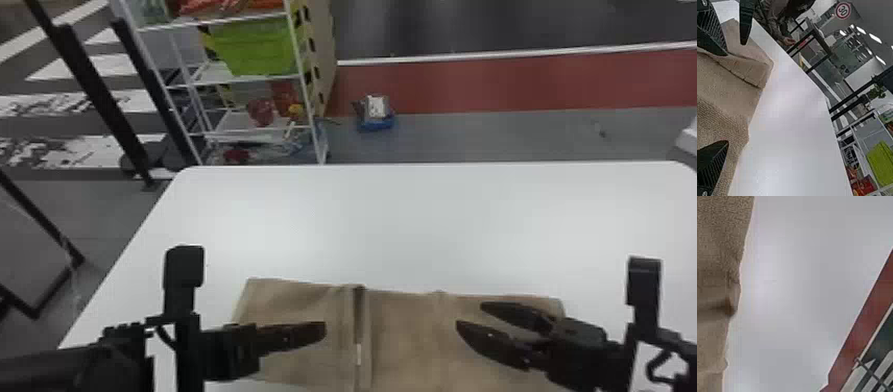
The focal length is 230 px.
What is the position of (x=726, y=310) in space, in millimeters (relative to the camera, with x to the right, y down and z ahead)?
(-92, 23, 304)

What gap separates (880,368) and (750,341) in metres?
4.59

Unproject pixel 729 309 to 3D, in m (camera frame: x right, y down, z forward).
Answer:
(-0.088, 0.021, 0.306)

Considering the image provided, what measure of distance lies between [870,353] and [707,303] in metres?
3.75

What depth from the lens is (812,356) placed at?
0.59m

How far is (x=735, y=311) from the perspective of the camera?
0.32m

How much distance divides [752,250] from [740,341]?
0.17 metres

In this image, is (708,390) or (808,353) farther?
(808,353)

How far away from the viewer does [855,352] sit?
3.35 m

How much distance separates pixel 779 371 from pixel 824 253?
29.0cm

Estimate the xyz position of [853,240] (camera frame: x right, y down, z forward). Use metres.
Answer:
(0.095, -0.089, 0.413)

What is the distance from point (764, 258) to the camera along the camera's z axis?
1.018 ft

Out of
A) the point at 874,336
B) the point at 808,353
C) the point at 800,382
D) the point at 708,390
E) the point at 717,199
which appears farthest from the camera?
the point at 874,336

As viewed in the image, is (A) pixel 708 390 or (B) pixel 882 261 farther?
(B) pixel 882 261

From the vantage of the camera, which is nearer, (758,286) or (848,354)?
(758,286)

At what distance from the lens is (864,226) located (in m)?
0.41

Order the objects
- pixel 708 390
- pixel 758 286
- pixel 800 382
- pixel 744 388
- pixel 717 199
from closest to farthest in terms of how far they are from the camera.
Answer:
1. pixel 717 199
2. pixel 758 286
3. pixel 708 390
4. pixel 744 388
5. pixel 800 382

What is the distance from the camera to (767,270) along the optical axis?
0.33m

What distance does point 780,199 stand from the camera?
0.898 ft

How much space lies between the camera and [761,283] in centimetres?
33.3

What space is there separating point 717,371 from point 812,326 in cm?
22.0

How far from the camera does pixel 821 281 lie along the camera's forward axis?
1.389 ft

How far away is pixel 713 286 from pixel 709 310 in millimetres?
36
